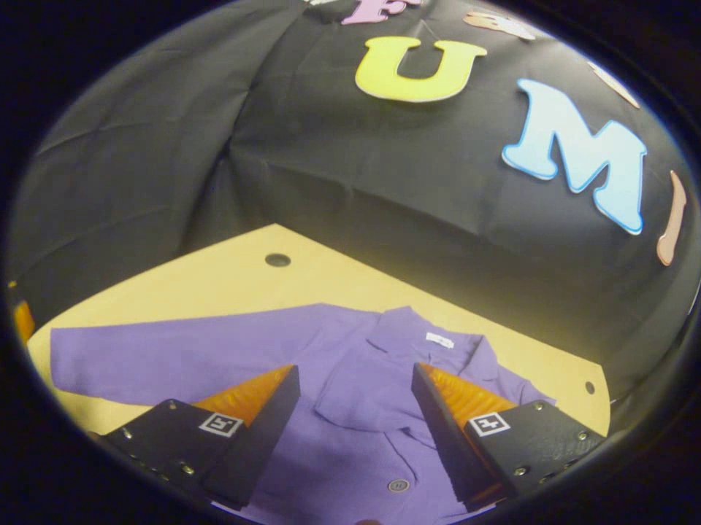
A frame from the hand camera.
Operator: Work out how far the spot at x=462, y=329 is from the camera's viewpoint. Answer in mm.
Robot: 394mm
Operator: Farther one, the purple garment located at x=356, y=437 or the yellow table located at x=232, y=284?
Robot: the yellow table
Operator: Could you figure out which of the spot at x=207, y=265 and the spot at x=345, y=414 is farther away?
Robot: the spot at x=207, y=265
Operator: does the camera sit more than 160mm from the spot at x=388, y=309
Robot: yes
